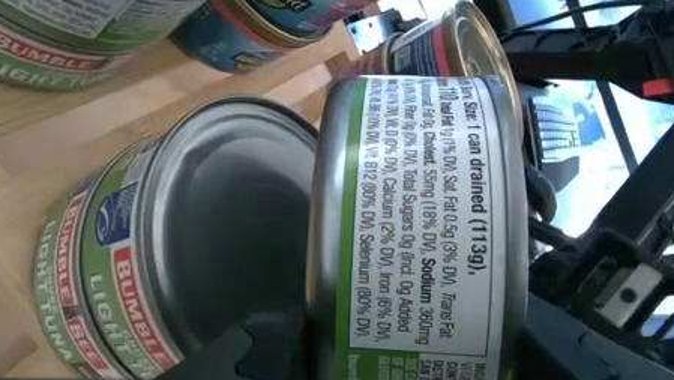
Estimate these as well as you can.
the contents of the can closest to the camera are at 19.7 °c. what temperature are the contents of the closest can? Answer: they're at 19.7 °c.
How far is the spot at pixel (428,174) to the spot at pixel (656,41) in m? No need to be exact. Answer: 0.41 m
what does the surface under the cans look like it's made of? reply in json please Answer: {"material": "wood"}
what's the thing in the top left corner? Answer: a bumble bee tin
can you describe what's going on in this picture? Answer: several food tins sit on a light wooden surface, with one up close in the middle and black equipment on the right.
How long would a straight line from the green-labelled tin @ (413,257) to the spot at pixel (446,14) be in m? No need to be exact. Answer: 0.22 m
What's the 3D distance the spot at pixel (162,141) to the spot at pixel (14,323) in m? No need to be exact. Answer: 0.23 m
